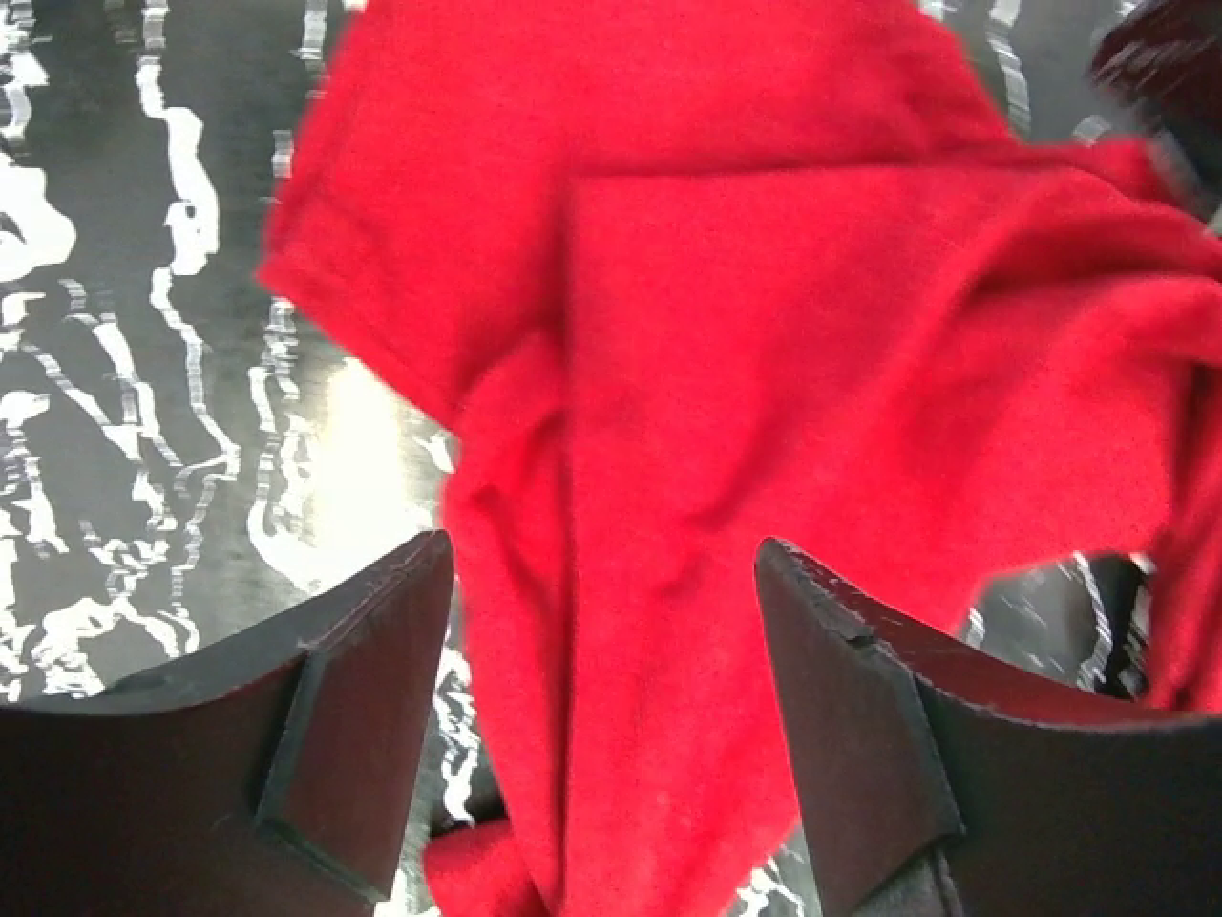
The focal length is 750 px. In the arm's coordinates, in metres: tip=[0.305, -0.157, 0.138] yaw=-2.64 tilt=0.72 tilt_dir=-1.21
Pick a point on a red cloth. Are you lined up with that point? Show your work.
Red cloth: pixel (728, 276)
Where the gripper would land, going straight down: (574, 485)
Error right in the image ≈ 0.049 m
Error up in the image ≈ 0.066 m
Image right, in the arm's axes = (cos(yaw), sin(yaw)) = (cos(-2.64), sin(-2.64)) = (-0.877, -0.481)
Image up, in the arm's axes = (-sin(yaw), cos(yaw)) = (0.481, -0.877)
Move = error right × image right + error up × image up = 0.049 × (-0.877, -0.481) + 0.066 × (0.481, -0.877) = (-0.011, -0.081) m
New position = tip + move = (0.305, -0.157) + (-0.011, -0.081) = (0.294, -0.238) m
Distance to move = √((-0.011)² + (-0.081)²) = 0.082 m
Lined up (within 0.02 m)? 0.082 ≥ 0.02, so no
